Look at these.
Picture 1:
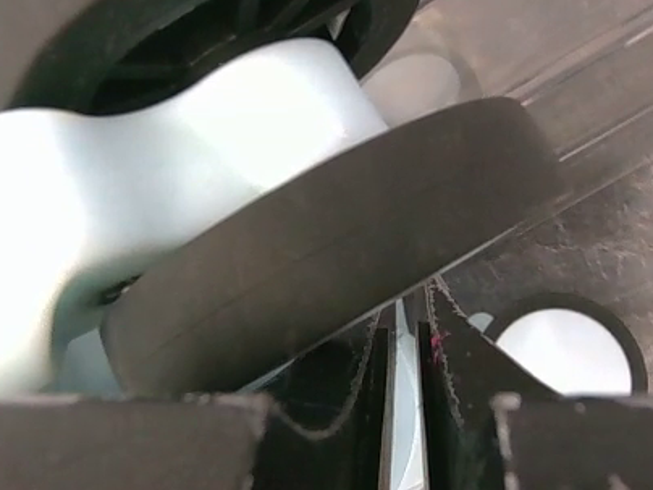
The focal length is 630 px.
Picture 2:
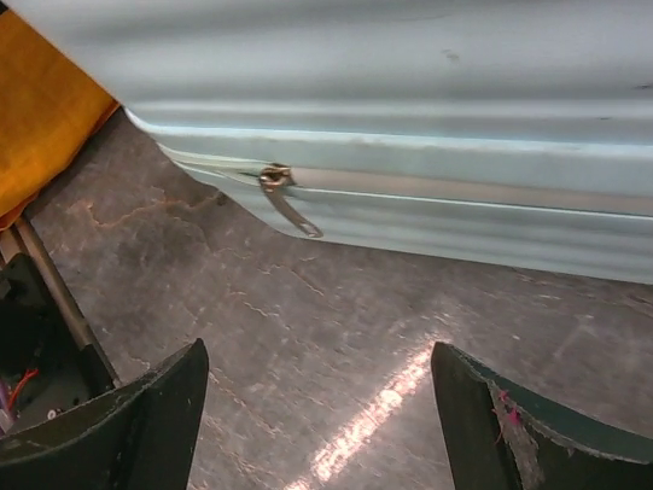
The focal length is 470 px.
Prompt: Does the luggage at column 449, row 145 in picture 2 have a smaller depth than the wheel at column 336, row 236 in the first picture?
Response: no

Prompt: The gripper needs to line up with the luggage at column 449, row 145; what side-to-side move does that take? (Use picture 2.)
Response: 40 mm right

